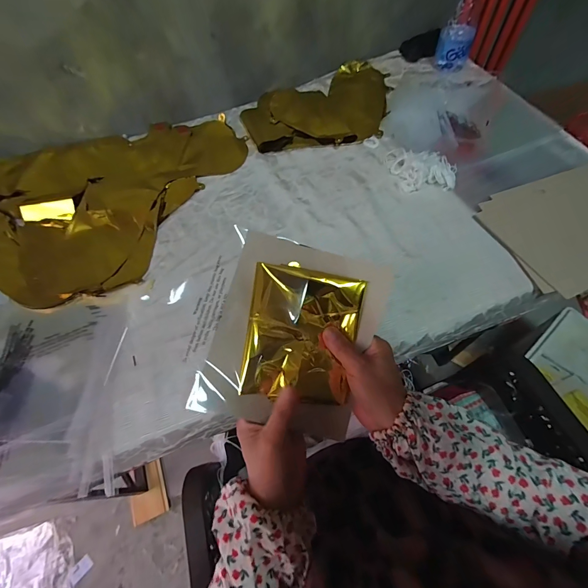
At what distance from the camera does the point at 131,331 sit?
0.429 m

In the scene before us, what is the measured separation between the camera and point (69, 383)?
39.3cm

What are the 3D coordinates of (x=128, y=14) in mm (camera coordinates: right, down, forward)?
(-265, -446, 505)

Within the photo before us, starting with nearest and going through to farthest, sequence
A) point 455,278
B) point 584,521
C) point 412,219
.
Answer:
point 584,521 < point 455,278 < point 412,219

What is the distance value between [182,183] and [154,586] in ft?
3.489

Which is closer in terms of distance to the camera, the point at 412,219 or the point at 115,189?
the point at 412,219

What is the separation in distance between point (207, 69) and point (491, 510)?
0.766 meters

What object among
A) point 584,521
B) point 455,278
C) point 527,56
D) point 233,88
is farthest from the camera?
point 527,56

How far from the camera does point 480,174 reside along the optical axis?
523 millimetres

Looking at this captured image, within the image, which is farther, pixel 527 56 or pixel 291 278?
pixel 527 56

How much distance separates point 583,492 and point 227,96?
78.2 cm

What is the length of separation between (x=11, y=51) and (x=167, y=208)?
0.319 m

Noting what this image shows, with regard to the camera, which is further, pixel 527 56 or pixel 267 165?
pixel 527 56

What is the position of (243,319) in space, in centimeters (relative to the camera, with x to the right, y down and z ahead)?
(-5.5, 2.8, 34.3)

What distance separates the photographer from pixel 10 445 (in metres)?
0.352

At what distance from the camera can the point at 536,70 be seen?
38.94 inches

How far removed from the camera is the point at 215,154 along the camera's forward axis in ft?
1.979

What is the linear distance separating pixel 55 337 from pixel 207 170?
0.365 metres

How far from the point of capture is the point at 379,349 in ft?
1.073

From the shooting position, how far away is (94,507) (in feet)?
3.164

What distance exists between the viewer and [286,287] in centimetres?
34.3

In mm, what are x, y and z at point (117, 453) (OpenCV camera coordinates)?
(-194, 176, 348)

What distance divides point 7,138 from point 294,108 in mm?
532
